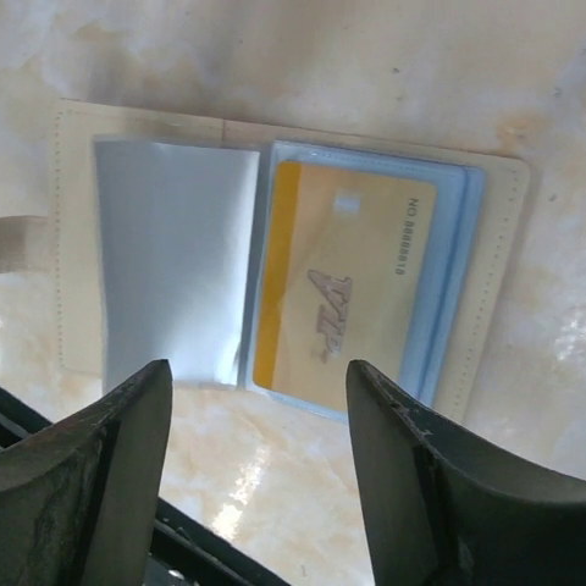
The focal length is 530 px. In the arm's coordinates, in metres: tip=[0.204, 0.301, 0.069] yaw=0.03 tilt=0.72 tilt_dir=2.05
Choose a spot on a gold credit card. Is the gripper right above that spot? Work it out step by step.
Gold credit card: at (349, 219)
Going straight down, the gripper lands at: (305, 326)
Error right in the picture ≈ 0.015 m
Error up in the picture ≈ 0.040 m
Picture right, in the arm's axes = (cos(yaw), sin(yaw)) = (cos(0.03), sin(0.03)) = (1.000, 0.030)
Picture up, in the arm's axes = (-sin(yaw), cos(yaw)) = (-0.030, 1.000)
Move = error right × picture right + error up × picture up = 0.015 × (1.000, 0.030) + 0.040 × (-0.030, 1.000) = (0.014, 0.040) m
Goal = tip + move = (0.204, 0.301) + (0.014, 0.040) = (0.218, 0.341) m
Distance to move = √(0.014² + 0.040²) = 0.042 m
Lined up (within 0.02 m)? 0.042 ≥ 0.02, so no
